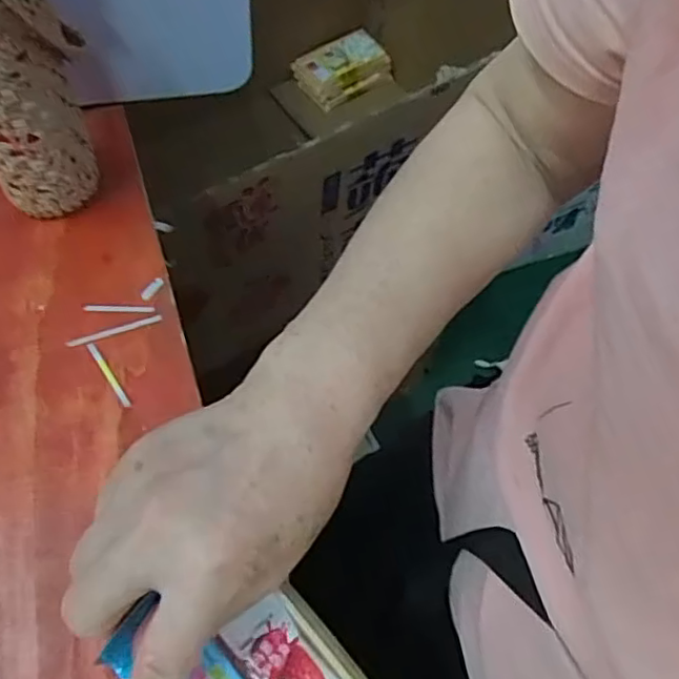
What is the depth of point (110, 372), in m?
0.334
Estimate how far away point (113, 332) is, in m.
0.350
